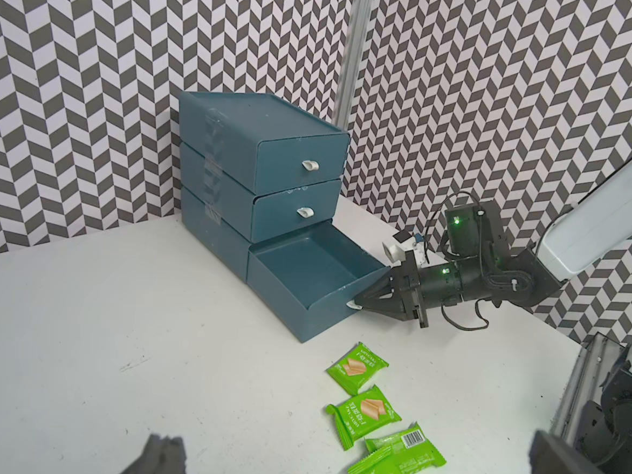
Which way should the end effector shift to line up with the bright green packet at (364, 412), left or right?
right
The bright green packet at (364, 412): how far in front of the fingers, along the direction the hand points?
9.4 inches
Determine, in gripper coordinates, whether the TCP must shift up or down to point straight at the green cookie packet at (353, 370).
down
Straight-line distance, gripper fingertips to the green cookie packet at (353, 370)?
16.0 inches
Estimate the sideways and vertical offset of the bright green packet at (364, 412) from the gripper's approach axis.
right: 1.3 inches, down: 11.2 inches
